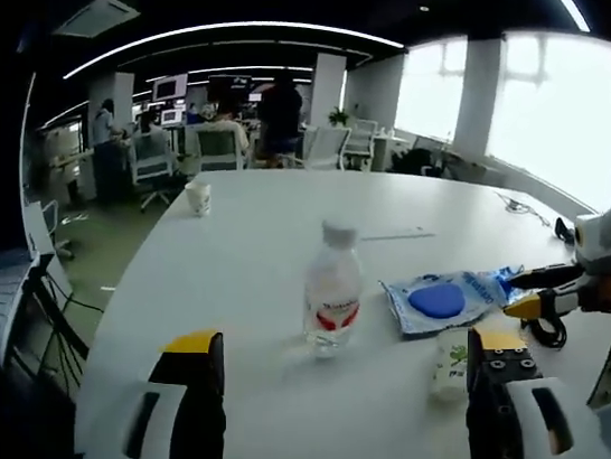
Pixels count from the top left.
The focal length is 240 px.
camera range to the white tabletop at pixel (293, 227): 56cm
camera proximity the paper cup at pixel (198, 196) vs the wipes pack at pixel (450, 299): the wipes pack
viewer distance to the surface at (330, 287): 21cm
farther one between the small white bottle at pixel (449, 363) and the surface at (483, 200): the surface at (483, 200)
